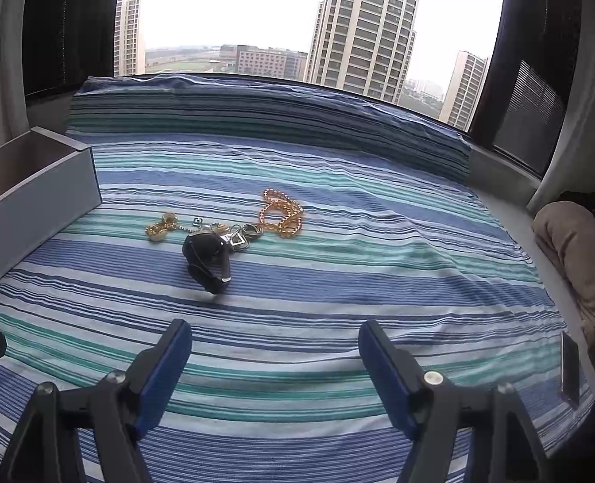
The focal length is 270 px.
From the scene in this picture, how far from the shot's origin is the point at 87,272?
25.4 centimetres

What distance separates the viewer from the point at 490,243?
1.617ft

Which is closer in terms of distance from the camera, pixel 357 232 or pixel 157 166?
pixel 357 232

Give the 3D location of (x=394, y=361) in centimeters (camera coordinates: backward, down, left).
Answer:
(-8.4, 4.1, -3.4)

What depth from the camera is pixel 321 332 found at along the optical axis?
27.0 centimetres

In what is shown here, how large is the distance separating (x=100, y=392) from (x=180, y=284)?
235 millimetres

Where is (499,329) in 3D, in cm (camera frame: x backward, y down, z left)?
(-31.3, 12.8, -30.9)

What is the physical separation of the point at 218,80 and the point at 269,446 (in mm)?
762

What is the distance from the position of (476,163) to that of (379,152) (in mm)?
376

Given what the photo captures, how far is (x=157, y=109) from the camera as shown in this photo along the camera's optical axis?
0.57 metres

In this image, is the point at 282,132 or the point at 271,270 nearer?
the point at 271,270

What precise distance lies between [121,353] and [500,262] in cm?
63.9

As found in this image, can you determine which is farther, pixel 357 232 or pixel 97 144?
pixel 97 144

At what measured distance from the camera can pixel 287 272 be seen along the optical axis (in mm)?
326

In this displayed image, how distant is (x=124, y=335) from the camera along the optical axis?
0.707 feet

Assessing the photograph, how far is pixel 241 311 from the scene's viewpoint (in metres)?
0.27

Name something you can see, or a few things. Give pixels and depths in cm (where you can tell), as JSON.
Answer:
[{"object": "long white open box", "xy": [13, 203]}, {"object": "striped cushion", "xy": [269, 119], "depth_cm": 62.7}, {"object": "black band", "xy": [207, 263]}, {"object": "gold bead necklace", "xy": [283, 212]}]

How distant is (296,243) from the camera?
367 millimetres
